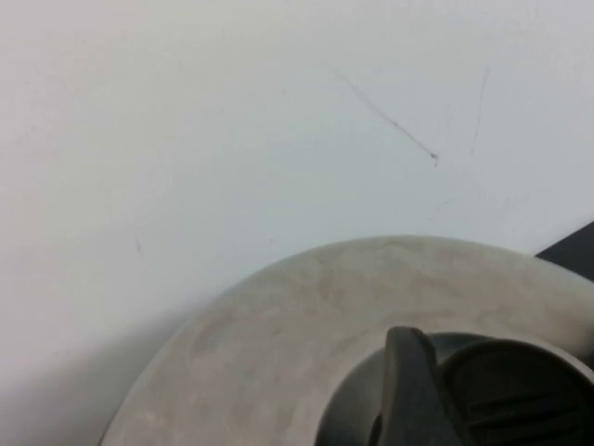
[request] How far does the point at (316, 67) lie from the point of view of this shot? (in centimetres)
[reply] about 30.3 centimeters
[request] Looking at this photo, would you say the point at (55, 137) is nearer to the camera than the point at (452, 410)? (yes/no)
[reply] no
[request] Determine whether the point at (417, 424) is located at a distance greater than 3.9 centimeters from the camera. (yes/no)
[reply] yes
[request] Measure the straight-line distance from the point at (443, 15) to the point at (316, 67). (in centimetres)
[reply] about 9.2 centimeters
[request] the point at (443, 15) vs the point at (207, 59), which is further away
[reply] the point at (443, 15)
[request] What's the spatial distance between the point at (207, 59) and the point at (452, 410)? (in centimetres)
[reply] about 22.0 centimeters
